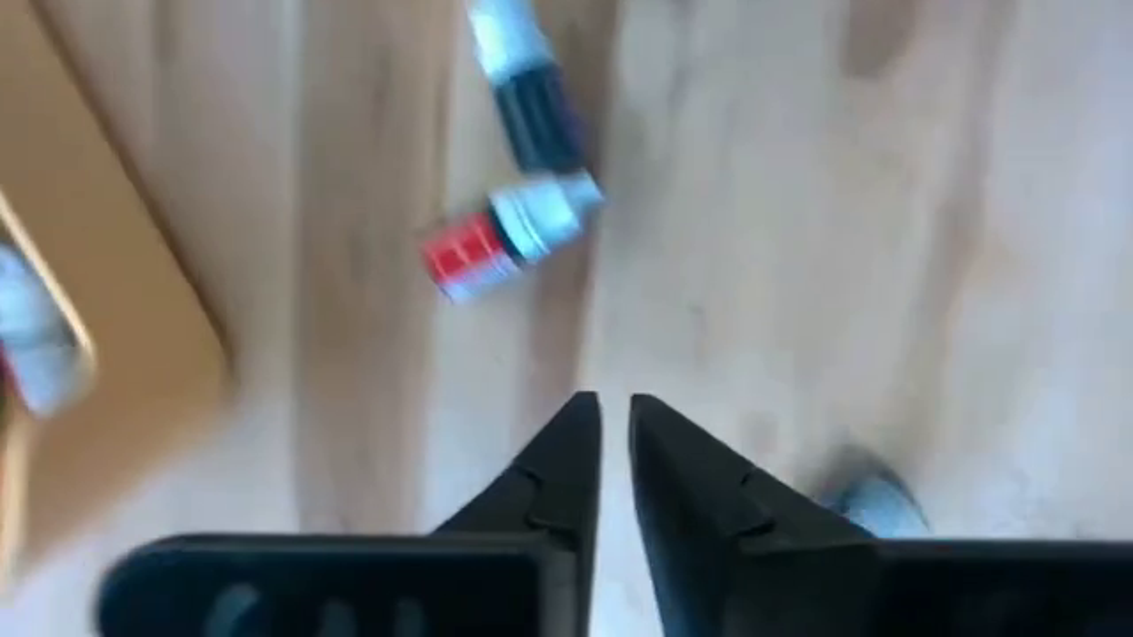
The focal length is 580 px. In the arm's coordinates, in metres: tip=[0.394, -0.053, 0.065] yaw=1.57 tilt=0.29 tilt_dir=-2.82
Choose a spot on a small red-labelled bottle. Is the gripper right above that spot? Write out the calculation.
Small red-labelled bottle: at (505, 237)
Going straight down, the gripper lands at: (625, 378)
Error right in the image ≈ -0.029 m
Error up in the image ≈ 0.038 m
Image right, in the arm's axes = (cos(yaw), sin(yaw)) = (cos(1.57), sin(1.57)) = (0.001, 1.000)
Image up, in the arm's axes = (-sin(yaw), cos(yaw)) = (-1.000, 0.001)
Move = error right × image right + error up × image up = -0.029 × (0.001, 1.000) + 0.038 × (-1.000, 0.001) = (-0.038, -0.029) m
Target = tip + move = (0.394, -0.053) + (-0.038, -0.029) = (0.356, -0.082) m
Length of the move = √((-0.038)² + (-0.029)²) = 0.048 m
Lined up (within 0.02 m)? 0.048 ≥ 0.02, so no
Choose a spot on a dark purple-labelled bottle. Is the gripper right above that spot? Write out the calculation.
Dark purple-labelled bottle: at (514, 45)
Going straight down, the gripper lands at: (625, 378)
Error right in the image ≈ -0.026 m
Error up in the image ≈ 0.083 m
Image right, in the arm's axes = (cos(yaw), sin(yaw)) = (cos(1.57), sin(1.57)) = (0.001, 1.000)
Image up, in the arm's axes = (-sin(yaw), cos(yaw)) = (-1.000, 0.001)
Move = error right × image right + error up × image up = -0.026 × (0.001, 1.000) + 0.083 × (-1.000, 0.001) = (-0.083, -0.026) m
Target = tip + move = (0.394, -0.053) + (-0.083, -0.026) = (0.311, -0.079) m
Length of the move = √((-0.083)² + (-0.026)²) = 0.087 m
Lined up (within 0.02 m)? 0.087 ≥ 0.02, so no
